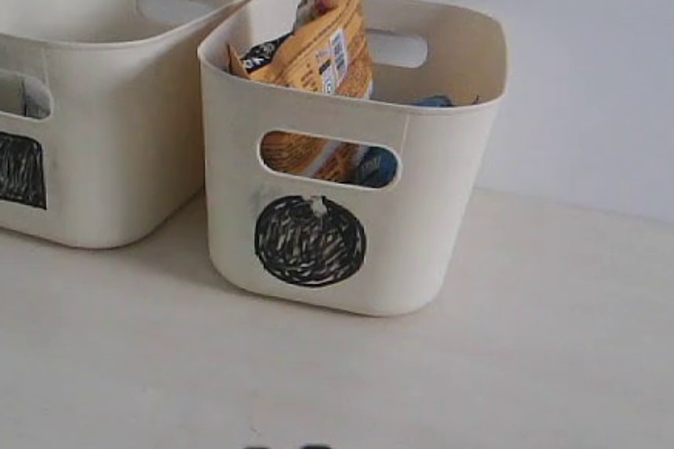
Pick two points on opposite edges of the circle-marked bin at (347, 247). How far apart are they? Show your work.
Real span ≈ 15.8 cm
Edge pixels: (206, 135), (479, 167)
Apparent span = √((479 - 206)² + (167 - 135)²) = 275 px
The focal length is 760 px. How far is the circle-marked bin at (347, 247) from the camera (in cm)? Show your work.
Depth = focal length · real span / apparent span = 760 · 15.8 / 275 = 43.7 cm
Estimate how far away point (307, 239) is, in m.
0.452
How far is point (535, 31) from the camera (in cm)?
57.8
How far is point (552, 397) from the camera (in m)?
0.431
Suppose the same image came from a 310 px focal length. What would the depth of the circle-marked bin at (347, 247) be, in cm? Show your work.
Depth = focal length · real span / apparent span = 310 · 15.8 / 275 = 17.8 cm
